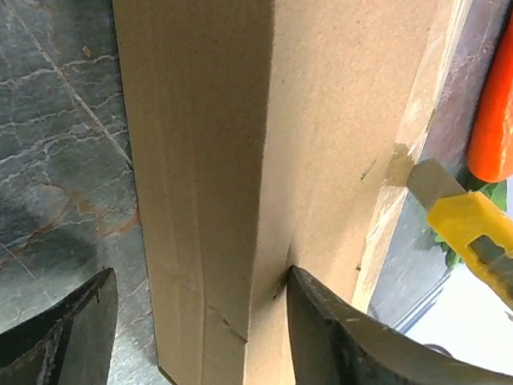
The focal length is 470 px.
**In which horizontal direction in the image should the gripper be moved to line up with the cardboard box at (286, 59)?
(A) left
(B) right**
(B)

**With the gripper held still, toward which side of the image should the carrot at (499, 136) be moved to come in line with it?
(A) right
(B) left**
(B)

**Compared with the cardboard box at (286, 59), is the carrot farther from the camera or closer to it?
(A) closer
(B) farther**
(B)

